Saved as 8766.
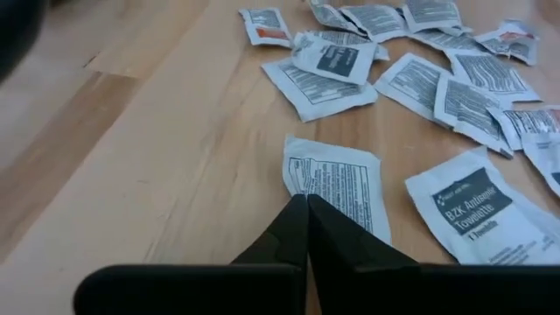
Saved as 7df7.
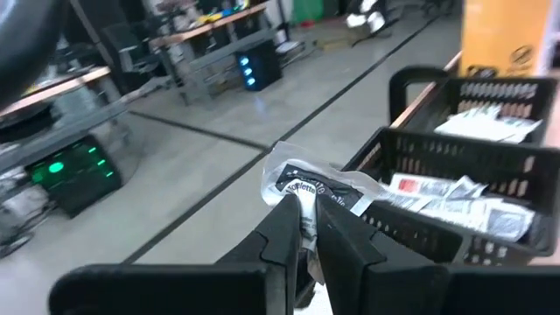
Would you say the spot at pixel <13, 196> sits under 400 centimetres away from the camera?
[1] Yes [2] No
[1] Yes
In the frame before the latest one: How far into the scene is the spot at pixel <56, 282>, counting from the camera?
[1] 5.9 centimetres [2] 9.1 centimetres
[2] 9.1 centimetres
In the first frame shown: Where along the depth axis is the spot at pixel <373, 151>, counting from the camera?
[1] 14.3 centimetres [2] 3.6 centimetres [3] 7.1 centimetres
[1] 14.3 centimetres
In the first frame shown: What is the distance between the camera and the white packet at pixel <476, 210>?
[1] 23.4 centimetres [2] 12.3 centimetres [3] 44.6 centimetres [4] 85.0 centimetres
[2] 12.3 centimetres
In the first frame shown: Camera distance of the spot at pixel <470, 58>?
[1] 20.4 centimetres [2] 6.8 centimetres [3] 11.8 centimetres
[1] 20.4 centimetres
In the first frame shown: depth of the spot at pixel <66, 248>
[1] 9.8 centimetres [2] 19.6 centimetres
[1] 9.8 centimetres
